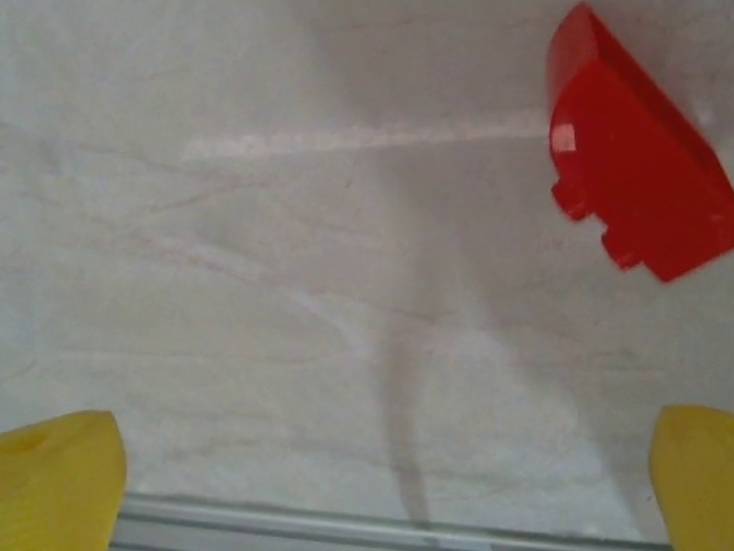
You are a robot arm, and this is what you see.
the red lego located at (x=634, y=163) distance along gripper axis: 3.2 cm
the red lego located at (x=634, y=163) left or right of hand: right
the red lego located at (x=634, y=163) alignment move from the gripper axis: 4.4 cm right and 3.2 cm up
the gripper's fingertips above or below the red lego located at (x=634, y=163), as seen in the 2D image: below
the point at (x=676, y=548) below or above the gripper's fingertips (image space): below
